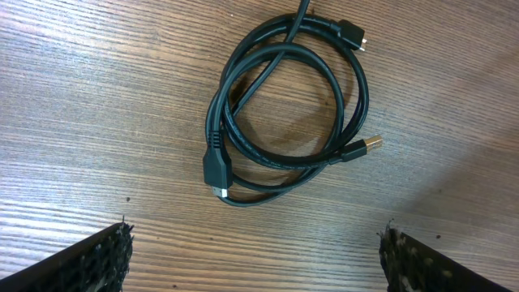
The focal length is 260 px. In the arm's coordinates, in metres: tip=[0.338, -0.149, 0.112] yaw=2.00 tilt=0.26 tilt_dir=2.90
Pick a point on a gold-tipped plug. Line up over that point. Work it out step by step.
Gold-tipped plug: at (374, 142)
Going straight down, the gripper lands at: (234, 150)
Offset right in the picture: about 0.098 m
Offset up in the picture: about 0.012 m
Picture right, in the arm's axes = (cos(yaw), sin(yaw)) = (cos(2.00), sin(2.00)) = (-0.416, 0.909)
Picture up, in the arm's axes = (-sin(yaw), cos(yaw)) = (-0.909, -0.416)
Move = offset right * picture right + offset up * picture up = 0.098 * (-0.416, 0.909) + 0.012 * (-0.909, -0.416) = (-0.052, 0.084) m
Goal = tip + move = (0.338, -0.149) + (-0.052, 0.084) = (0.286, -0.065) m
Length of the move = sqrt((-0.052)^2 + 0.084^2) = 0.099 m
Lined up before the move (within 0.02 m)? 0.099 >= 0.02, so no
